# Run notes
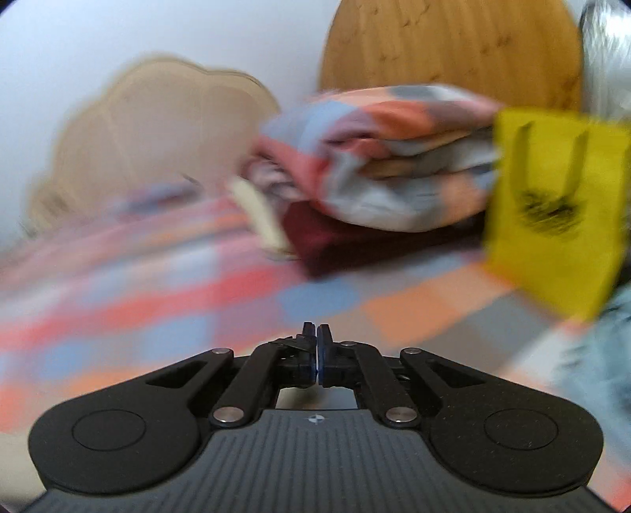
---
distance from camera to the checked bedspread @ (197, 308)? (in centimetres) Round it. 42 centimeters
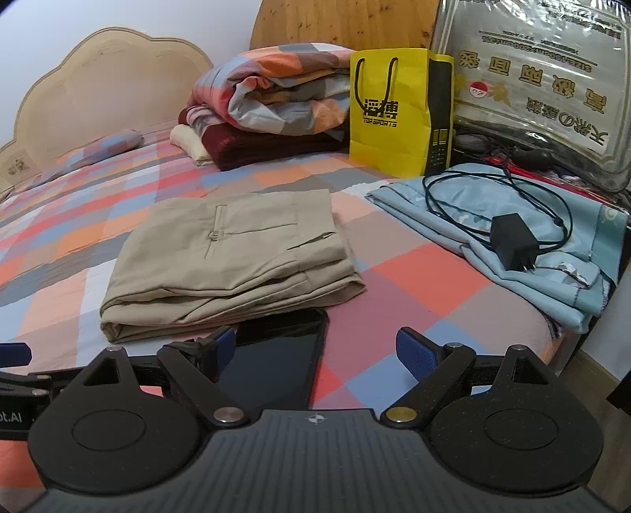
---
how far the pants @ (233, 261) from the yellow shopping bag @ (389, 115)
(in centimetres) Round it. 42 centimeters
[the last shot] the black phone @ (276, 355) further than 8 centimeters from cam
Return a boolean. true
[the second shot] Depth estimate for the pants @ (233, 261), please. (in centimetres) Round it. 23 centimeters
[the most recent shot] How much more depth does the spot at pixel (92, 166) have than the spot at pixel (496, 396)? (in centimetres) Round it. 92 centimeters
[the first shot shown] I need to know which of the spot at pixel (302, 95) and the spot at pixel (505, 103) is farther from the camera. the spot at pixel (302, 95)
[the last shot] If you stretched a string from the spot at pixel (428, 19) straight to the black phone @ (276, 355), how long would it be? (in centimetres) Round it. 77 centimeters
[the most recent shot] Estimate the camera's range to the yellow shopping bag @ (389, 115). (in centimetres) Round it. 48 centimeters
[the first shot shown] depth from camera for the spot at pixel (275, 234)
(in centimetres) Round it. 58 centimeters
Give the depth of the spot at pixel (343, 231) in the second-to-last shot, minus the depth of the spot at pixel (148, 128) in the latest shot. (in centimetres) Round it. -94 centimeters
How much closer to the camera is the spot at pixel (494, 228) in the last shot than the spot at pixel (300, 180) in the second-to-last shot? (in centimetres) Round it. 18 centimeters
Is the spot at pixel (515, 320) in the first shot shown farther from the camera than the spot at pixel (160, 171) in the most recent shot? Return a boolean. false
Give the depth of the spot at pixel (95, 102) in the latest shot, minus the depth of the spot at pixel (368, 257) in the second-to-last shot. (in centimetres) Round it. 63 centimeters
